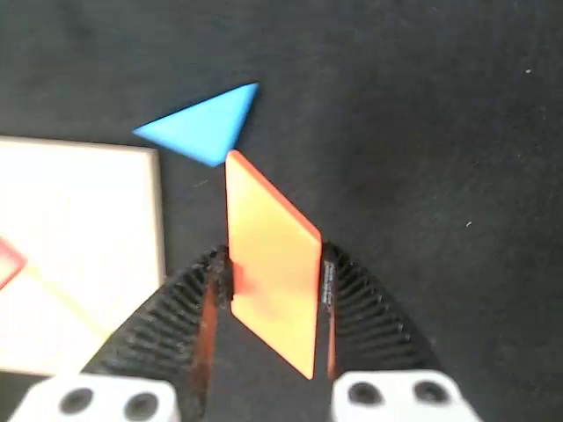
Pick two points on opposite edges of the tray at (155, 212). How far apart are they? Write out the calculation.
Actual span ≈ 6.9 cm
Edges: (18, 256), (164, 256)
Span in pixels = 164 − 18 = 146 px
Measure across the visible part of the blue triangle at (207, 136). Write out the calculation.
Actual span ≈ 2.5 cm
Edges: (194, 105), (219, 164)
Span in pixels = √((219 − 194)² + (164 − 105)²) = 64 px
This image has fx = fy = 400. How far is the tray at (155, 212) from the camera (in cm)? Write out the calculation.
Distance from the camera = focal length × actual span ÷ span in pixels = 400 × 6.9 ÷ 146 = 18.9 cm
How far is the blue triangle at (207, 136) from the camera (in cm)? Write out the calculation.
Distance from the camera = focal length × actual span ÷ span in pixels = 400 × 2.5 ÷ 64 = 15.6 cm
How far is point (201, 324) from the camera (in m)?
0.095
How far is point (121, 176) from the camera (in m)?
0.169
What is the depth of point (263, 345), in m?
0.200
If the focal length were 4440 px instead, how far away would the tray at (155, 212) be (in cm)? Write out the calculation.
Distance from the camera = focal length × actual span ÷ span in pixels = 4440 × 6.9 ÷ 146 = 209.8 cm
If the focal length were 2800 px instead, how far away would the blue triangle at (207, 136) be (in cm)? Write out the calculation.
Distance from the camera = focal length × actual span ÷ span in pixels = 2800 × 2.5 ÷ 64 = 109.4 cm
